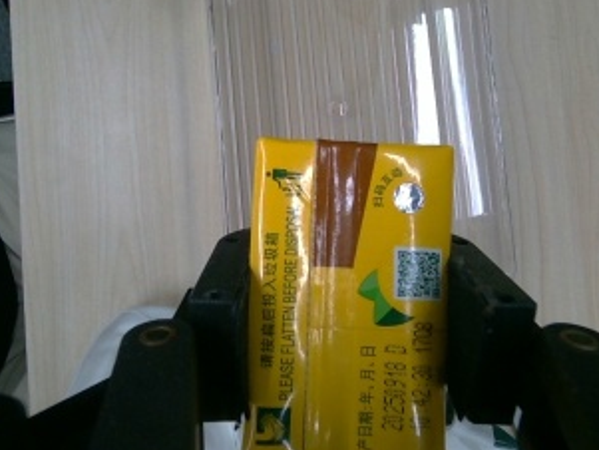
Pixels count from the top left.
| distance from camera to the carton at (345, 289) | 6.9 cm |
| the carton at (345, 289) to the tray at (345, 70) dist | 27.6 cm |
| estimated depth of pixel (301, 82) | 31.3 cm |
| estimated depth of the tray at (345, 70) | 31.5 cm |
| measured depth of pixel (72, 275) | 29.6 cm |
